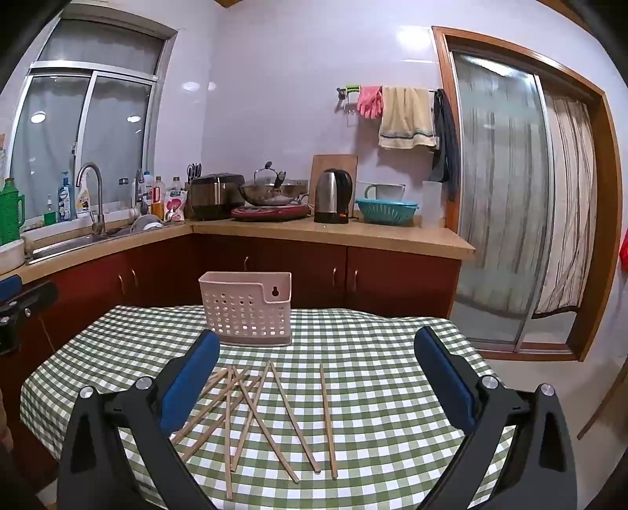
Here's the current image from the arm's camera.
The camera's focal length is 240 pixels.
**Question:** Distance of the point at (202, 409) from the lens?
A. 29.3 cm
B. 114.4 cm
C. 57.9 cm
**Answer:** A. 29.3 cm

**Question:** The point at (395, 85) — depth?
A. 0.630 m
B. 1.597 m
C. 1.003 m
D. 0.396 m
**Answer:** C. 1.003 m

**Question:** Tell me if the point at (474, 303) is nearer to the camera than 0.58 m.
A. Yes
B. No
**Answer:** B. No

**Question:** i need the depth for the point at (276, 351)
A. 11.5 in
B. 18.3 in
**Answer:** B. 18.3 in

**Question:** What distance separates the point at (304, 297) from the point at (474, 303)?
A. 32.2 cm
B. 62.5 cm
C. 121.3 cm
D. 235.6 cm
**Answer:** C. 121.3 cm

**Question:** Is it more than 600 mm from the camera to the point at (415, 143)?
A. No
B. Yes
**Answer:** B. Yes

